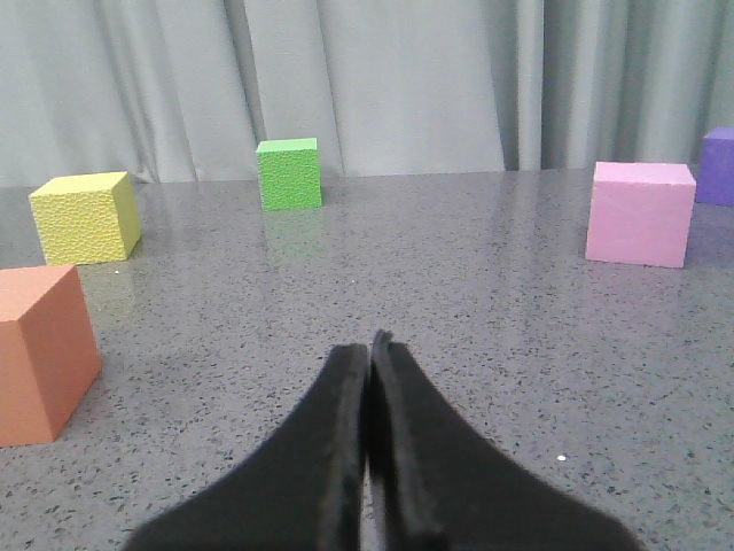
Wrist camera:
> Where along the depth axis is pixel (x=4, y=189), counting from the camera (centimetres)?
72.2 centimeters
> Where along the depth axis is pixel (x=213, y=254), counting from the camera (centimetres)?
46.5 centimeters
> Where along the depth axis is pixel (x=227, y=519), counting from the camera (centimetres)?
5.8 centimeters
> Where along the depth axis is pixel (x=580, y=374), counting from the camera (centimetres)?
27.9 centimeters
> Where along the depth axis is pixel (x=217, y=281), counting from the camera (centimetres)?
41.1 centimeters
> Where along the depth axis is pixel (x=393, y=173), counting from the camera (centimetres)?
69.9 centimeters
